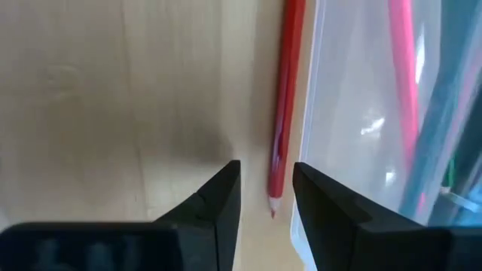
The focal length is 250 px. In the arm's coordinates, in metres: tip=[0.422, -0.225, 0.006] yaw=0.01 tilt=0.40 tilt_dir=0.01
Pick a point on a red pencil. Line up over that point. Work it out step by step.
Red pencil: pixel (285, 98)
Where the gripper would land: (251, 164)
Gap right in the image ≈ 0.013 m
Gap up in the image ≈ 0.033 m
Image right, in the arm's axes = (cos(yaw), sin(yaw)) = (cos(0.01), sin(0.01)) = (1.000, 0.010)
Image up, in the arm's axes = (-sin(yaw), cos(yaw)) = (-0.010, 1.000)
Move = gap right × image right + gap up × image up = 0.013 × (1.000, 0.010) + 0.033 × (-0.010, 1.000) = (0.013, 0.033) m
Goal = tip + move = (0.422, -0.225) + (0.013, 0.033) = (0.435, -0.192) m
Length of the move = √(0.013² + 0.033²) = 0.035 m
Lined up before the move (within 0.02 m)? 0.035 ≥ 0.02, so no
